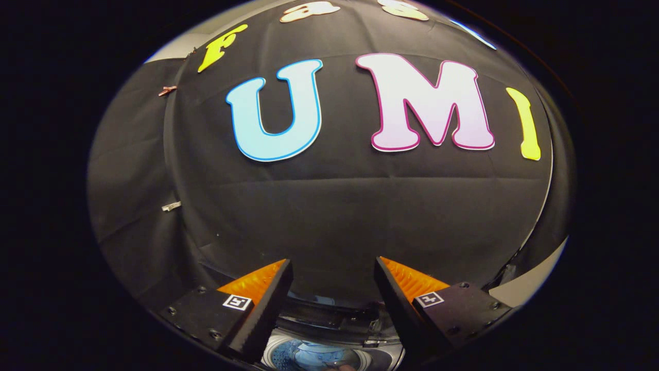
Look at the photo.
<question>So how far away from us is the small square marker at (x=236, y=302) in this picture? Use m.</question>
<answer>It's 0.060 m away.</answer>
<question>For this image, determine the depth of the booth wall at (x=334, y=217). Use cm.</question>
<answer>It's roughly 44.6 cm from the lens.</answer>
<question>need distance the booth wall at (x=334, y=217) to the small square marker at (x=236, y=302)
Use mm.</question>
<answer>approx 390 mm</answer>
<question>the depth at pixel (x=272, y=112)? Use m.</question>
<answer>The depth is 0.382 m.</answer>
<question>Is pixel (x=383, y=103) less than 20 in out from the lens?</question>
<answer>yep</answer>
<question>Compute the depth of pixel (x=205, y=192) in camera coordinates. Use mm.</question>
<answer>It's roughly 544 mm from the lens.</answer>
